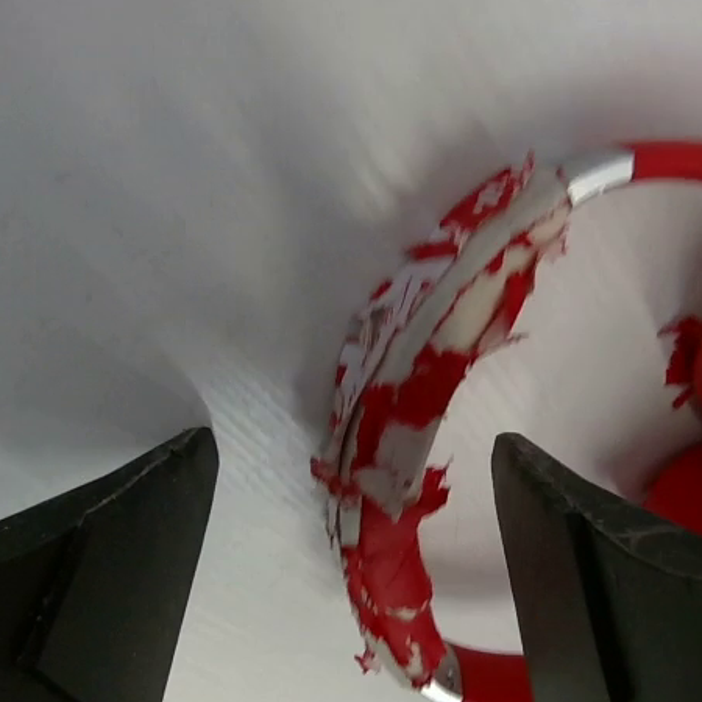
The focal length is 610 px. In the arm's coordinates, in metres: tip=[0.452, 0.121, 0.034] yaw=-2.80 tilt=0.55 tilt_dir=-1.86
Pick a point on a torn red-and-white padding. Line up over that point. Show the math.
Torn red-and-white padding: at (450, 308)
Spot straight below the gripper: (351, 444)
Offset right in the picture ≈ 0.016 m
Offset up in the picture ≈ 0.039 m
Picture right, in the arm's axes = (cos(yaw), sin(yaw)) = (cos(-2.80), sin(-2.80)) = (-0.942, -0.335)
Picture up, in the arm's axes = (-sin(yaw), cos(yaw)) = (0.335, -0.942)
Move = offset right × picture right + offset up × picture up = 0.016 × (-0.942, -0.335) + 0.039 × (0.335, -0.942) = (-0.002, -0.042) m
Target = tip + move = (0.452, 0.121) + (-0.002, -0.042) = (0.450, 0.079) m
Length of the move = √((-0.002)² + (-0.042)²) = 0.042 m
Lined up to begin with (within 0.02 m)? 0.042 ≥ 0.02, so no
